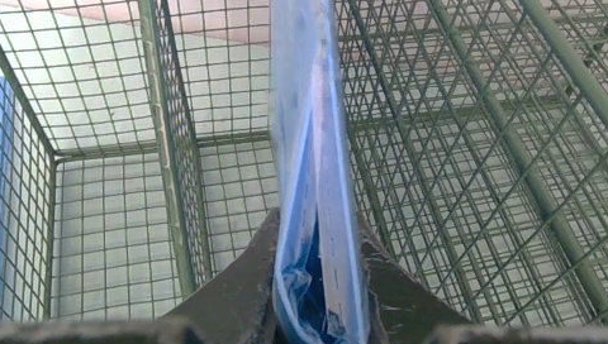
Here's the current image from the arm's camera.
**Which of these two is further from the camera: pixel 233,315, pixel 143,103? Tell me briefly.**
My answer is pixel 143,103.

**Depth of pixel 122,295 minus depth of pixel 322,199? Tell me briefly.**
Depth difference is 231 millimeters.

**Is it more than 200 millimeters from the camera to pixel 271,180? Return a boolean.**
True

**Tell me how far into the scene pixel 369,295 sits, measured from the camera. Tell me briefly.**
The camera is 89 millimeters from pixel 369,295.

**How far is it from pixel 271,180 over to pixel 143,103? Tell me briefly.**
~115 millimeters

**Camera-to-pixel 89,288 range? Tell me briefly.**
About 327 millimeters from the camera.

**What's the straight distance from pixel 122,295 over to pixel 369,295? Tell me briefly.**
approx 269 millimeters

